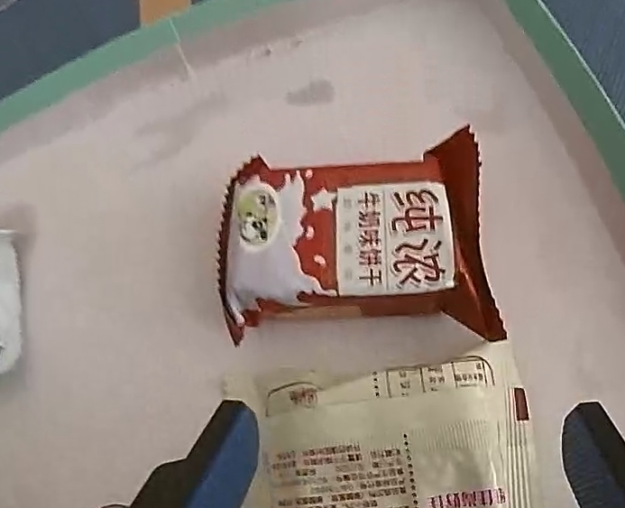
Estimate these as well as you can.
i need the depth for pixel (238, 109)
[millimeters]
207 mm
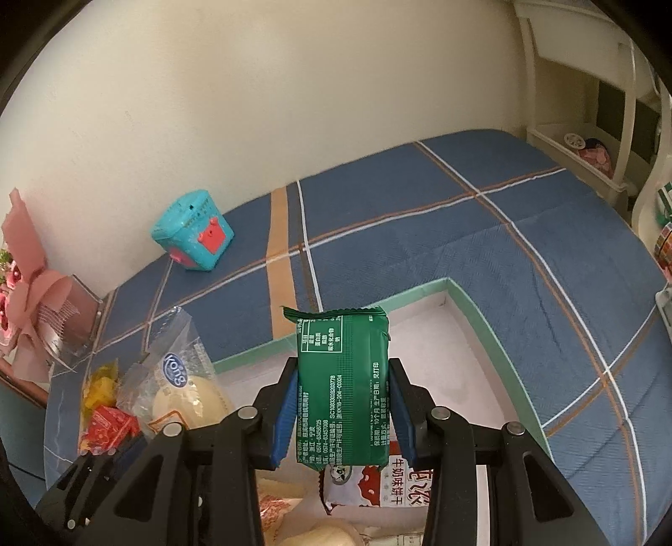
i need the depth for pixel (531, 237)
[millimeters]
193 mm
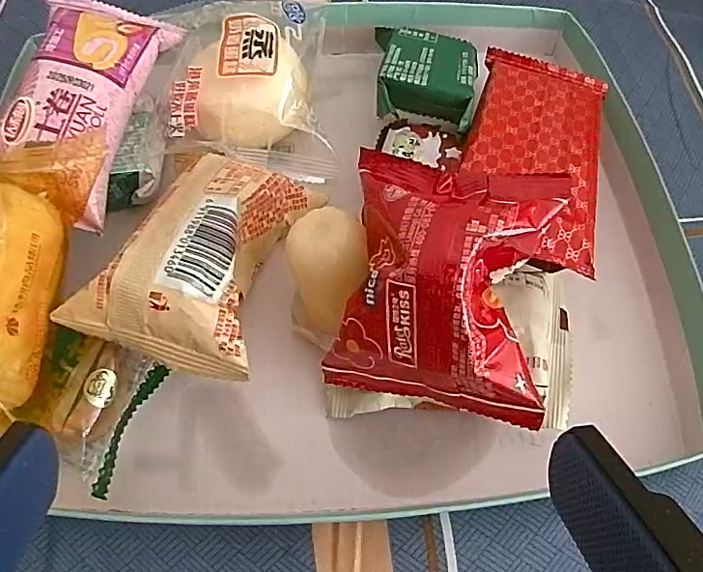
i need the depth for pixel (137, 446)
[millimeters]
199 mm
